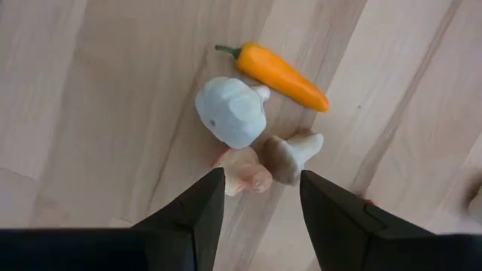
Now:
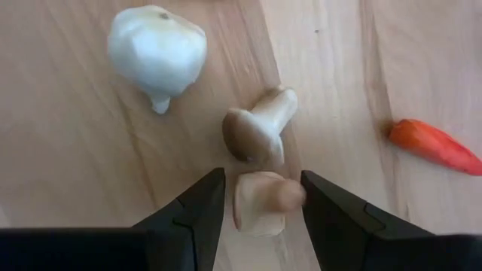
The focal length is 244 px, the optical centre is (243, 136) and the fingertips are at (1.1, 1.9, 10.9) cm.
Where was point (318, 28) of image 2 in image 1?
[361, 106]
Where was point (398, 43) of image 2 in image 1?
[400, 150]
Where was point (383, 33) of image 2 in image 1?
[396, 139]
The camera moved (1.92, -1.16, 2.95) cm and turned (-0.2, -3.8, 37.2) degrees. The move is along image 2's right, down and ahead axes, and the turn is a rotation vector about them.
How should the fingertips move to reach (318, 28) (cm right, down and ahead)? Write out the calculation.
In image 1: (361, 106)
Lens distortion: small
Without the rotation = (361, 106) rotated by (0.2, 3.8, -37.2) degrees = (336, 32)
Shift in x = 336 - 318 = 18 px
Pixels from centre = 336 - 243 = 93 px
Depth = (focal length × move right - pixels from centre × move ahead) / shift = (244 × 1.92 - 93 × 2.95) / 18 = (468.48 - 274.35) / 18 = 194.13 / 18 = 10.8 cm
Right of the camera = (x - centre x) × depth / focal length = (318 - 243) × 10.8 / 244 = 3.3 cm
Down from the camera = (y - centre y) × depth / focal length = (28 - 136) × 10.8 / 244 = -4.8 cm
Offset = (right, down, depth) - fingertips = (3.3, -4.8, 10.8) - (1.1, 1.9, 10.9) = (2.2, -6.7, -0.1) cm
Between the fingers? no
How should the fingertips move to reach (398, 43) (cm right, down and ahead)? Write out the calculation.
In image 1: (400, 150)
Lens distortion: small
Without the rotation = (400, 150) rotated by (0.2, 3.8, -37.2) degrees = (398, 42)
Shift in y = 42 - 43 = -1 px, too small to triangulate
Depth by eye ≈ 10.8 cm
Right of the camera = (x - centre x) × depth / focal length = (398 - 243) × 10.8 / 244 = 6.9 cm
Down from the camera = (y - centre y) × depth / focal length = (43 - 136) × 10.8 / 244 = -4.1 cm
Offset = (right, down, depth) - fingertips = (6.9, -4.1, 10.8) - (1.1, 1.9, 10.9) = (5.8, -6.0, -0.1) cm
Between the fingers? no
